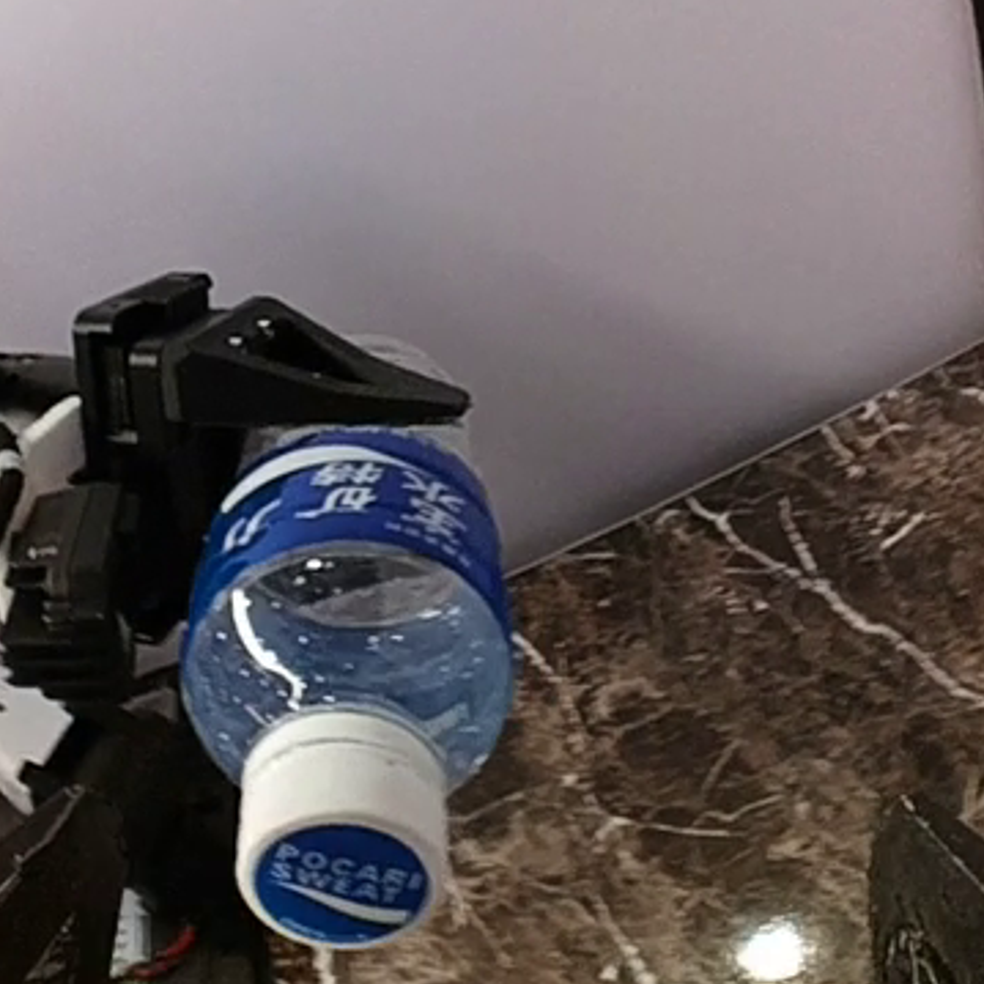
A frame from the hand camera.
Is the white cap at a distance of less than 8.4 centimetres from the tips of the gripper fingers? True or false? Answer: true
